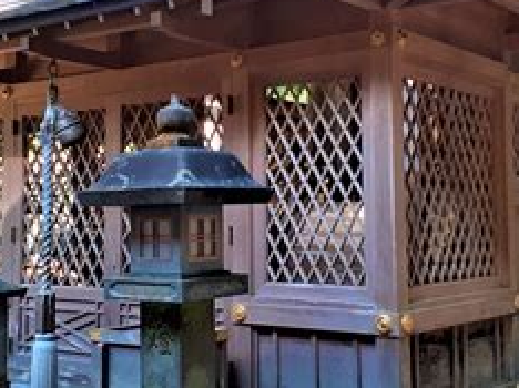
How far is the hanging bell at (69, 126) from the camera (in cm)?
596.3
